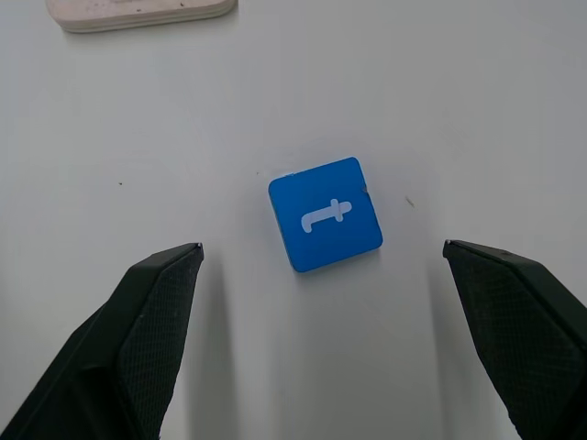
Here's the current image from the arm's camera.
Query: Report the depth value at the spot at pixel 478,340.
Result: Approx. 85 millimeters.
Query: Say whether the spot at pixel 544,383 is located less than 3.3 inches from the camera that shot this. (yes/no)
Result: Yes.
